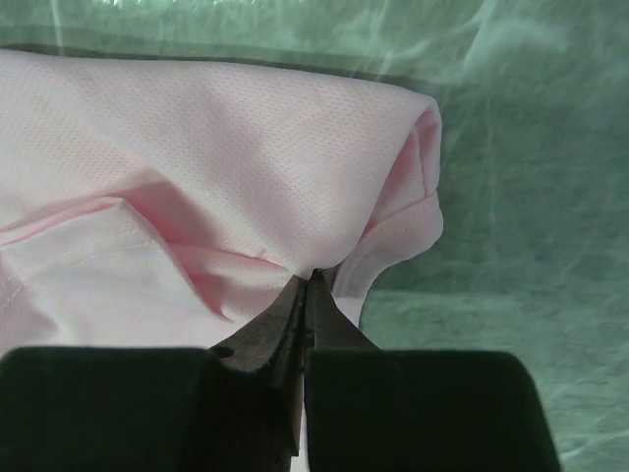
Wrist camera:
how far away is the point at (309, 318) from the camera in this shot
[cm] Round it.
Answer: Roughly 10 centimetres
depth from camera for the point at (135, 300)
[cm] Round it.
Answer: Roughly 16 centimetres
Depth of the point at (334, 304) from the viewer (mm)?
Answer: Roughly 109 millimetres
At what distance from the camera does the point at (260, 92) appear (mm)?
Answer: Roughly 110 millimetres
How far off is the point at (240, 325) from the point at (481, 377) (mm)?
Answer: Roughly 136 millimetres
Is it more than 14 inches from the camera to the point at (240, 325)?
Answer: No
